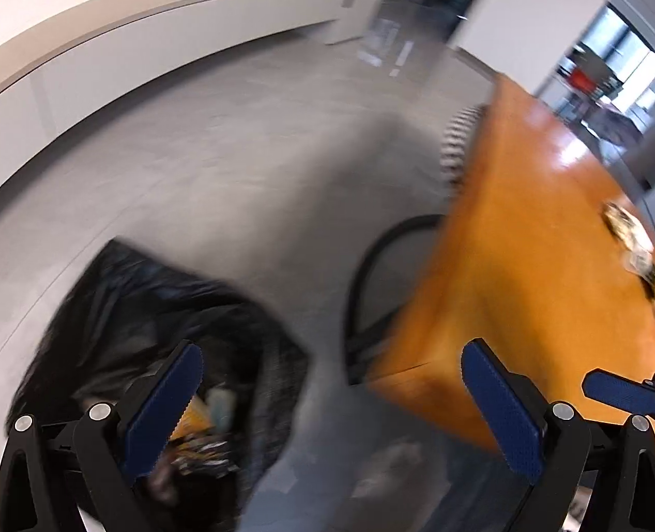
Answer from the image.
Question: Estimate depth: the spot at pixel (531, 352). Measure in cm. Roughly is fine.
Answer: The spot at pixel (531, 352) lies at roughly 19 cm from the camera.

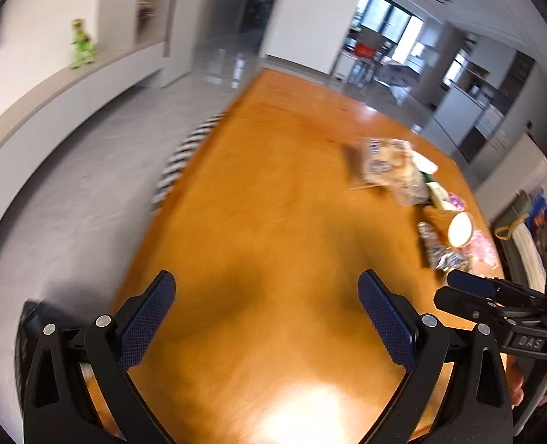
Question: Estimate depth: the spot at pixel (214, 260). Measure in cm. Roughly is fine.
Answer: The spot at pixel (214, 260) lies at roughly 19 cm from the camera.

